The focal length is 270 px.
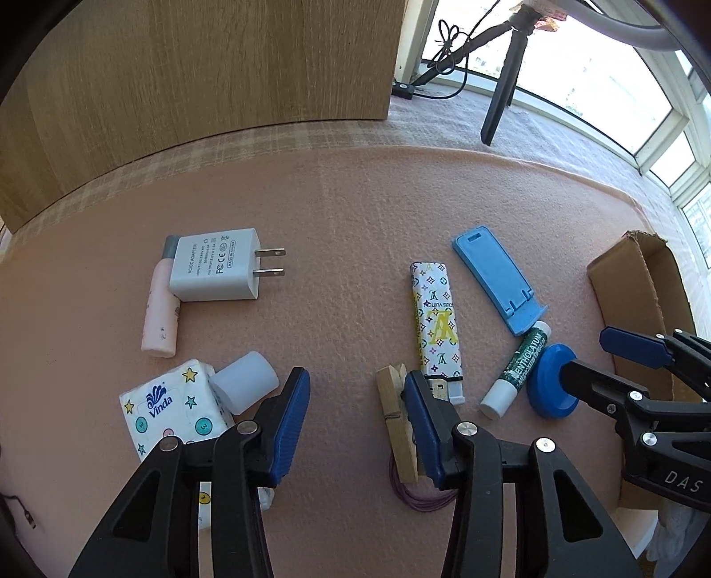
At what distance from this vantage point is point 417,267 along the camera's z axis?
152 millimetres

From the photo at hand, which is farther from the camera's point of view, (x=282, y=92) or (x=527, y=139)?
(x=527, y=139)

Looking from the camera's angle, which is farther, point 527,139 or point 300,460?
point 527,139

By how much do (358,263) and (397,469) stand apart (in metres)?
0.116

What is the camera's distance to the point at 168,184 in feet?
0.552

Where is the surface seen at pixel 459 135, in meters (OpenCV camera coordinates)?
(0.108, -0.176, 0.234)

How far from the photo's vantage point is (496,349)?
5.90 inches

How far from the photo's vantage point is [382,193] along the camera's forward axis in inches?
7.18

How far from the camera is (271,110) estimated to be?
0.626ft

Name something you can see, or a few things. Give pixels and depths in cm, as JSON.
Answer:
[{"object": "pink tube", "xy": [161, 311], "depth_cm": 11.5}, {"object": "patterned lighter", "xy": [438, 327], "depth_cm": 13.9}, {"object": "wooden clothespin", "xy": [396, 427], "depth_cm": 12.1}]

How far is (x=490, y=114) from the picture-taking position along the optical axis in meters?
0.215

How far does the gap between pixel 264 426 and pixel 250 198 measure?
15.1 centimetres

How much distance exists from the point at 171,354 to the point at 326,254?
0.344 feet

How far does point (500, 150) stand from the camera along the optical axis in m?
0.237

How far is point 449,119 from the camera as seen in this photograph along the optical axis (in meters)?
0.246

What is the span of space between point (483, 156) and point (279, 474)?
0.284 metres

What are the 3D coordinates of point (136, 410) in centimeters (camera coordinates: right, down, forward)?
(-10.1, 4.9, 8.8)

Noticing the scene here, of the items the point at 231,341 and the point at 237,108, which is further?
the point at 237,108
